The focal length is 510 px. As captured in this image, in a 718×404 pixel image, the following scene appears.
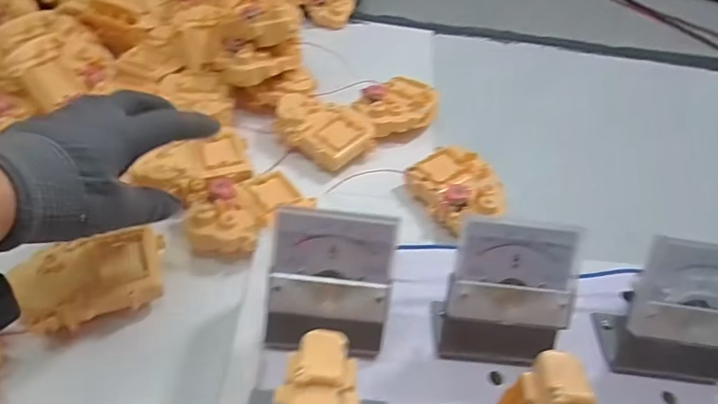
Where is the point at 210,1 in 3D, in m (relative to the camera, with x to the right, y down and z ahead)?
(-0.175, -0.237, 0.599)

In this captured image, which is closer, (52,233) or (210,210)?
(52,233)

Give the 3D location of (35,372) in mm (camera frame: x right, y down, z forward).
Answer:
(-208, 110, 326)

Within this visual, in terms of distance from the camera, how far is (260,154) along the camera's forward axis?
51.2 cm

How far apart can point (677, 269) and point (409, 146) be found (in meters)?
0.310

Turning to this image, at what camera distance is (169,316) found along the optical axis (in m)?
0.368

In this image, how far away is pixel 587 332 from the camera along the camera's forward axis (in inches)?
12.35

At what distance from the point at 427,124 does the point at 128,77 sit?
1.049 feet

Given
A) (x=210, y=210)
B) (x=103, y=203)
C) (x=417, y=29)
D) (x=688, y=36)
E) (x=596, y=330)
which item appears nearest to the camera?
(x=103, y=203)

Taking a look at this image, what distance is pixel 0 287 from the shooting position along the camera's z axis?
247mm

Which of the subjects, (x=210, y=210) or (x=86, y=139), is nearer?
(x=86, y=139)

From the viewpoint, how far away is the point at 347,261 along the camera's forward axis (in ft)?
0.859

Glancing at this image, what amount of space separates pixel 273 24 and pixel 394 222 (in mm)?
319

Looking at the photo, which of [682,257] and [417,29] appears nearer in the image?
[682,257]

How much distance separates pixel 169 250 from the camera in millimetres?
402

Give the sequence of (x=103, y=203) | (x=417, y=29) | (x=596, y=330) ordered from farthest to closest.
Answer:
(x=417, y=29)
(x=596, y=330)
(x=103, y=203)

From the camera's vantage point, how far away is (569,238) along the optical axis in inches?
10.55

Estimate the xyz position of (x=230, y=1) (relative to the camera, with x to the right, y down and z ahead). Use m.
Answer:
(-0.151, -0.236, 0.595)

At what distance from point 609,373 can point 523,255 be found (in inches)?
3.79

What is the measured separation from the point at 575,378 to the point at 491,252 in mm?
81

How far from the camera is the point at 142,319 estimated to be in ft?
1.195

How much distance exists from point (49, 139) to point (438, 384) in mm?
239

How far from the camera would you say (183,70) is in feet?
1.765
